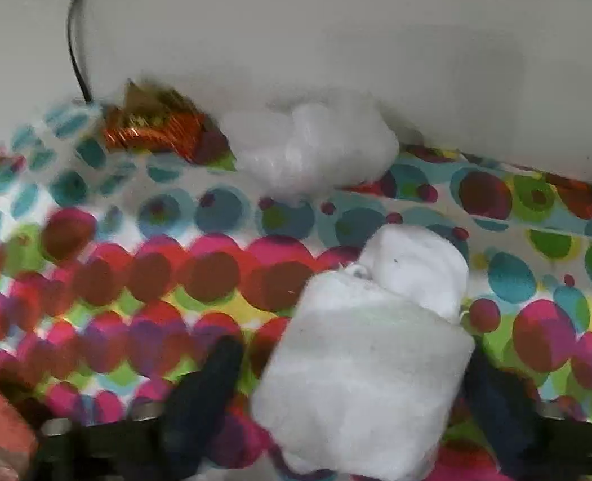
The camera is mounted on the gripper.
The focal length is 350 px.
Point to a white wad. (317, 143)
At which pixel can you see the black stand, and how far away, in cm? not in frame
What's the z-distance of the shiny red wrapper from the camera? 18.3 centimeters
